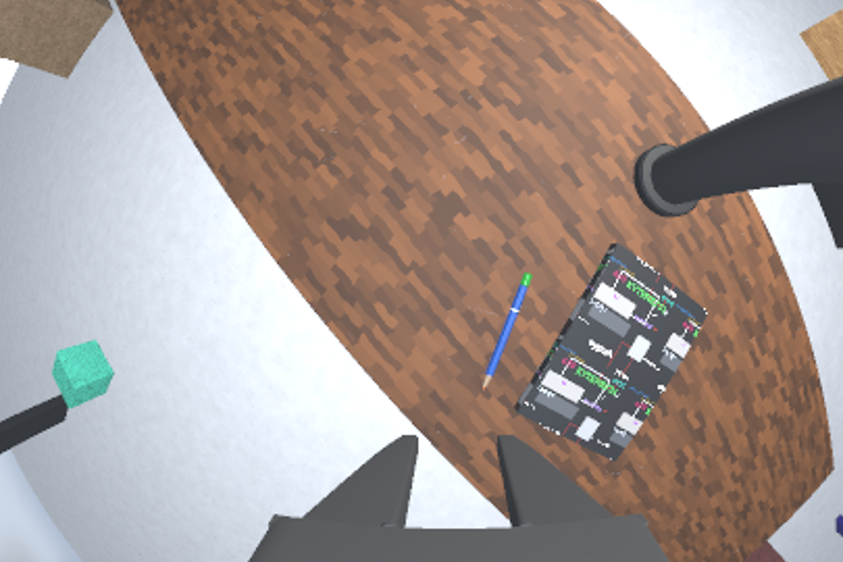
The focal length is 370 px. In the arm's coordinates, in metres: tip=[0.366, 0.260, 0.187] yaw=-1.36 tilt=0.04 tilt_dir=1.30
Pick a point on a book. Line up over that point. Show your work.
Book: at (612, 354)
Going straight down, the gripper lands at: (465, 329)
Gap right in the image: about 0.170 m
Gap up in the image: about -0.024 m
Image right, in the arm's axes = (cos(yaw), sin(yaw)) = (cos(-1.36), sin(-1.36)) = (0.209, -0.978)
Image up, in the arm's axes = (-sin(yaw), cos(yaw)) = (0.978, 0.209)
Move = gap right * image right + gap up * image up = 0.170 * (0.209, -0.978) + (-0.024) * (0.978, 0.209) = (0.012, -0.171) m
Target = tip + move = (0.366, 0.260) + (0.012, -0.171) = (0.378, 0.089) m
Distance to move = sqrt(0.012^2 + (-0.171)^2) = 0.171 m
Already lined up (within 0.02 m)? 0.171 >= 0.02, so no
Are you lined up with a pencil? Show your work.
Pencil: at (506, 327)
Going straight down, the gripper lands at: (465, 329)
Gap right in the image: about 0.046 m
Gap up in the image: about 0.004 m
Image right, in the arm's axes = (cos(yaw), sin(yaw)) = (cos(-1.36), sin(-1.36)) = (0.209, -0.978)
Image up, in the arm's axes = (-sin(yaw), cos(yaw)) = (0.978, 0.209)
Move = gap right * image right + gap up * image up = 0.046 * (0.209, -0.978) + 0.004 * (0.978, 0.209) = (0.014, -0.044) m
Target = tip + move = (0.366, 0.260) + (0.014, -0.044) = (0.380, 0.216) m
Distance to move = sqrt(0.014^2 + (-0.044)^2) = 0.046 m
Lined up (within 0.02 m)? 0.046 >= 0.02, so no
